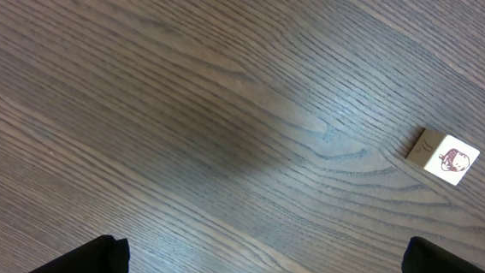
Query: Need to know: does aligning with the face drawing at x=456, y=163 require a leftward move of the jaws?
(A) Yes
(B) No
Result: B
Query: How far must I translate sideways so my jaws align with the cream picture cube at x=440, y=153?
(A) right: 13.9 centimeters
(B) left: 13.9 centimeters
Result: A
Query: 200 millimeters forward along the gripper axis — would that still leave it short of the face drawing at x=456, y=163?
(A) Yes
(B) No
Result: B
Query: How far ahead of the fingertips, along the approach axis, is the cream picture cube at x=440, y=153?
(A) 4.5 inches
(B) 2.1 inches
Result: A
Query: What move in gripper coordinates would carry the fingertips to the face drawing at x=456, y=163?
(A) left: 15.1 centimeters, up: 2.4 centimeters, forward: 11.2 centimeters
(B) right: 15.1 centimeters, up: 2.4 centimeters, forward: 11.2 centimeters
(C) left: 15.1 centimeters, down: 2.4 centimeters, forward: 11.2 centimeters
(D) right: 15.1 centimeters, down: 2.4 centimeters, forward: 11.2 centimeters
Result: D
